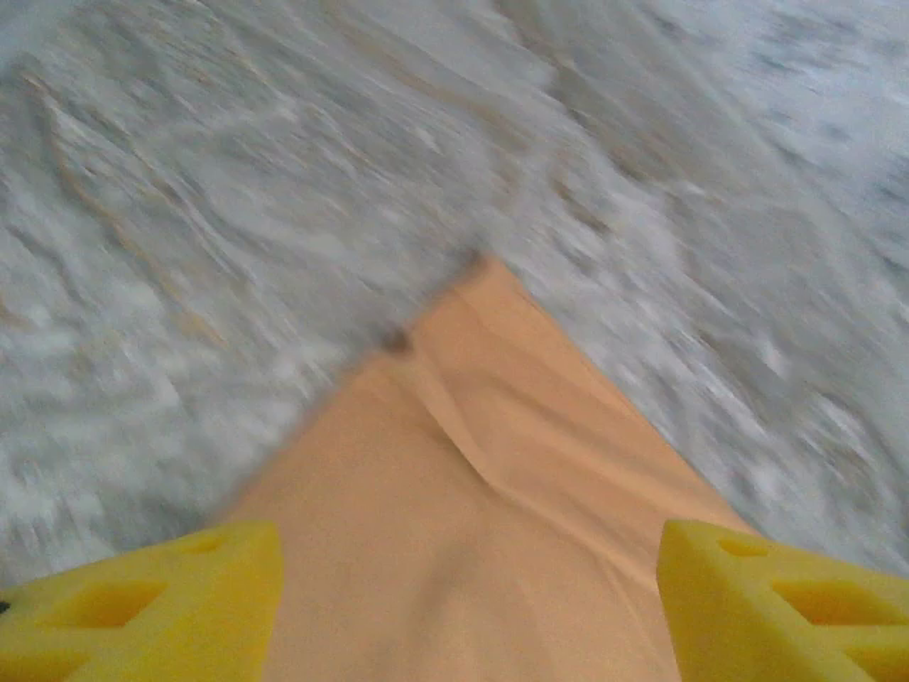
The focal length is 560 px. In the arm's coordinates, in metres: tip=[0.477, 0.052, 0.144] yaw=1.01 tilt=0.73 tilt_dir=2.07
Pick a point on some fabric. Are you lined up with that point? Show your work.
Fabric: at (472, 505)
Spot straight below the gripper: (333, 491)
Offset right in the picture ~ 0.056 m
Offset up in the picture ~ -0.008 m
Picture right, in the arm's axes = (cos(yaw), sin(yaw)) = (cos(1.01), sin(1.01)) = (0.532, 0.847)
Picture up, in the arm's axes = (-sin(yaw), cos(yaw)) = (-0.847, 0.532)
Move = offset right * picture right + offset up * picture up = 0.056 * (0.532, 0.847) + (-0.008) * (-0.847, 0.532) = (0.037, 0.043) m
New position = tip + move = (0.477, 0.052) + (0.037, 0.043) = (0.514, 0.095) m
Distance to move = sqrt(0.037**2 + 0.043**2) = 0.057 m
Lined up (within 0.02 m)? 0.057 >= 0.02, so no
